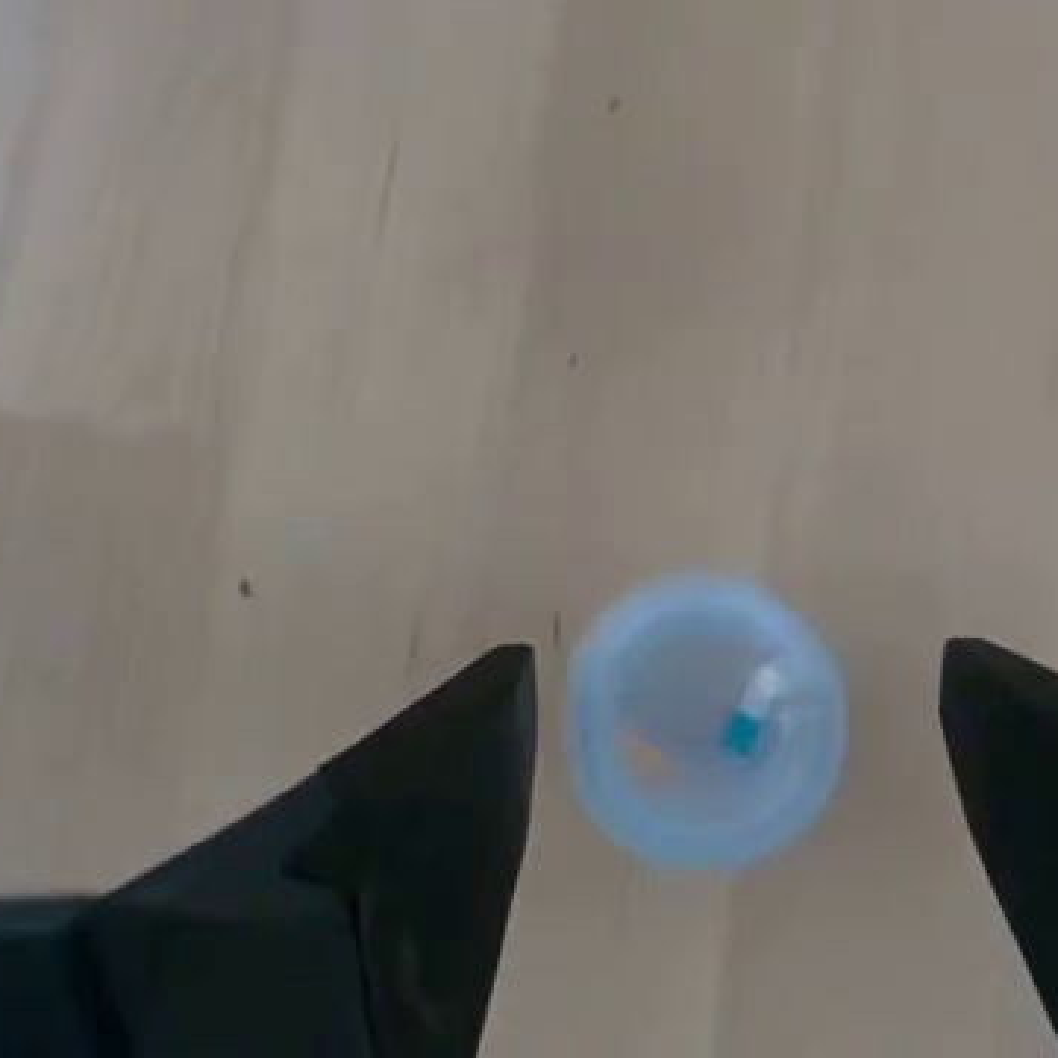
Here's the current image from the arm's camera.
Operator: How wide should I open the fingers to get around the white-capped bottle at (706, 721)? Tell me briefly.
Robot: Approximately 1.8 inches.
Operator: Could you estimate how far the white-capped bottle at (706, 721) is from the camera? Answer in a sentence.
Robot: The white-capped bottle at (706, 721) sits about 6.2 inches away.
